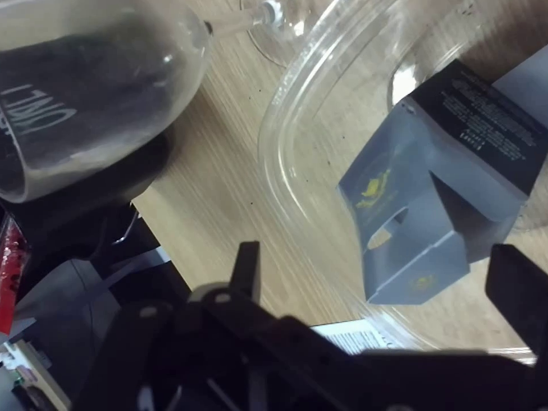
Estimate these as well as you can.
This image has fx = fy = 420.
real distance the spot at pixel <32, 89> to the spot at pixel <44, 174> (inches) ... 1.1
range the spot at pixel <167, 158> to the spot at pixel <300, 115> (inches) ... 7.4
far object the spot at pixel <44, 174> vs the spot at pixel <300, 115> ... spot at pixel <300, 115>
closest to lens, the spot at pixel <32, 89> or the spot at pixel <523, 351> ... spot at pixel <32, 89>
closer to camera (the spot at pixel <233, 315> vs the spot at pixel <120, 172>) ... spot at pixel <233, 315>
